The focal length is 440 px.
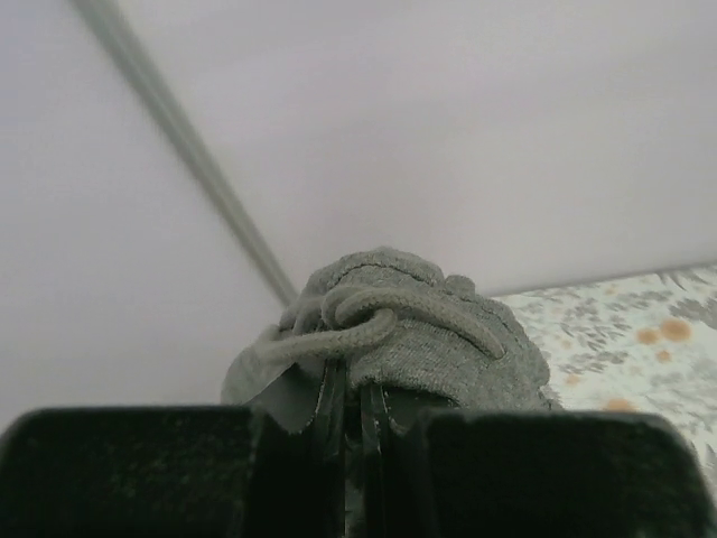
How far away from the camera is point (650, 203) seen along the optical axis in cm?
63.9

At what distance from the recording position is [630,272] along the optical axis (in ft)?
2.497

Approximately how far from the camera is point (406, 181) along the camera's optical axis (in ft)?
2.048

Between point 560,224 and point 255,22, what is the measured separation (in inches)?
20.09

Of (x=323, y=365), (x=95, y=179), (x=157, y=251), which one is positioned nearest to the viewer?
(x=323, y=365)

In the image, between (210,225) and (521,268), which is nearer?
(210,225)

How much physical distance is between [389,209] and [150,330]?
36.7 centimetres

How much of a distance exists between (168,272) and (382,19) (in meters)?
0.375

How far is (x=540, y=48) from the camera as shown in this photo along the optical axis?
18.78 inches

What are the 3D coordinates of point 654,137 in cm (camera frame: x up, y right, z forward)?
(17.7, 37.4, 55.4)

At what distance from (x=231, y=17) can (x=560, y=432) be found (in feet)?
1.792

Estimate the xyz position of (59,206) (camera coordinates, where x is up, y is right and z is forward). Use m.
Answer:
(0.063, -0.274, 0.396)

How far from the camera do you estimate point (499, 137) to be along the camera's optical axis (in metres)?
0.563

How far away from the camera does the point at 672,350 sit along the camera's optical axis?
658 millimetres

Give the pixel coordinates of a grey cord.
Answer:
(370,333)

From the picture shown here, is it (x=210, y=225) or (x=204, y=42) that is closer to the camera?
(x=204, y=42)

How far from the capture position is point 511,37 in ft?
1.542

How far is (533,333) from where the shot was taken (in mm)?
742
